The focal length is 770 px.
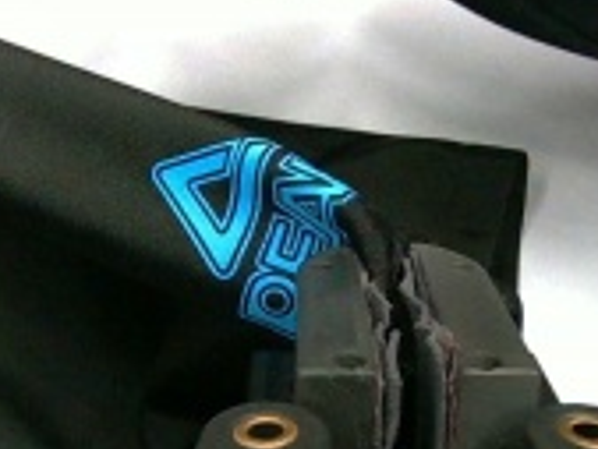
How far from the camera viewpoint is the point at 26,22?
0.924 feet

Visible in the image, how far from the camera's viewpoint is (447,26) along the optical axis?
0.906 ft

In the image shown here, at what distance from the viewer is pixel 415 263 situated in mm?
108

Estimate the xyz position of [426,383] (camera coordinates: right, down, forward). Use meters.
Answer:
(0.014, 0.018, 0.083)

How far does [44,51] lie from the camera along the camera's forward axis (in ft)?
0.898

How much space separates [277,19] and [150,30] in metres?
0.045

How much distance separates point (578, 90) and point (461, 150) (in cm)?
6.3

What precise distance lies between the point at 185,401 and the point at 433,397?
0.125 meters

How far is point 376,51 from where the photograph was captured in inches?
10.59

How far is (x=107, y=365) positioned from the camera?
0.669 ft

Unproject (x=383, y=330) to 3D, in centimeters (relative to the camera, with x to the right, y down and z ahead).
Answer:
(1.0, 1.3, 9.3)

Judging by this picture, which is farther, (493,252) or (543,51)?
(543,51)

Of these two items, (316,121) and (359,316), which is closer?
(359,316)

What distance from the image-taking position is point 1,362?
203mm

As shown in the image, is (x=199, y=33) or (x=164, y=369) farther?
(x=199, y=33)

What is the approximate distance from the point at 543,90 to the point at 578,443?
207mm

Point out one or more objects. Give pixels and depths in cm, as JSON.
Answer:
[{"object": "blue logo", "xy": [263, 224], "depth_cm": 13.4}]

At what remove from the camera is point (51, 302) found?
0.703ft
